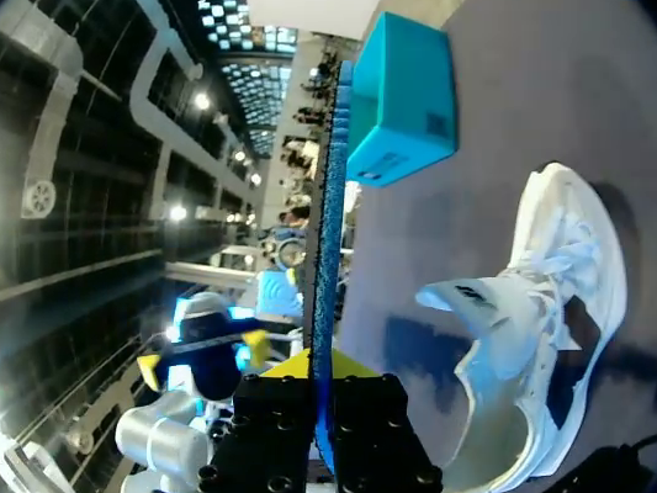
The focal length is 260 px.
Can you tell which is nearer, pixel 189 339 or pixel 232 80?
pixel 189 339

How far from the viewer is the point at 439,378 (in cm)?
33.7

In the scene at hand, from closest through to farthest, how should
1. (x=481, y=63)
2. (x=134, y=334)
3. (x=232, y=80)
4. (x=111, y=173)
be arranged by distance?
(x=481, y=63) → (x=111, y=173) → (x=134, y=334) → (x=232, y=80)

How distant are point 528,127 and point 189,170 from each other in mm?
7263

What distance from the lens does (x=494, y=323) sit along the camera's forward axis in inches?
3.79

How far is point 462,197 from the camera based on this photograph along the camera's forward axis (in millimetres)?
353

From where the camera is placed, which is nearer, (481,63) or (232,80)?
(481,63)

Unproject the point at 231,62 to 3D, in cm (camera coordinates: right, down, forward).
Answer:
(-268.7, -523.2, 558.3)

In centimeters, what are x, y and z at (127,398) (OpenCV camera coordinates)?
(-479.2, 360.3, 397.8)

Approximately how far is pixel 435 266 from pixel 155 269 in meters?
6.70

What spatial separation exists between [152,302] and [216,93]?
19.904 ft

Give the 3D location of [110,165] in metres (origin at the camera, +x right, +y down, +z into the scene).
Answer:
(-4.174, -1.609, 3.498)

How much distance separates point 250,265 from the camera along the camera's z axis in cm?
655.9

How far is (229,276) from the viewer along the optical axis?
5790 mm

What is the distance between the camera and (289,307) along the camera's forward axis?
10.441 feet

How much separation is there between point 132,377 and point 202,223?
4.62m

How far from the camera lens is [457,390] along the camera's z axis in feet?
0.94

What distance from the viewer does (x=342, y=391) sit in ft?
0.25

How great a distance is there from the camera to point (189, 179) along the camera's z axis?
20.032 feet

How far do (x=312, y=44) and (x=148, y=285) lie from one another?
729.7 centimetres

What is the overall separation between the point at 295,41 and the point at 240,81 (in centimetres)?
205.8

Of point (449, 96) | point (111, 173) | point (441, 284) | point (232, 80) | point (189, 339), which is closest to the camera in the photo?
point (441, 284)

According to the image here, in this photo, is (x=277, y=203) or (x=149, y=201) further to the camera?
(x=277, y=203)
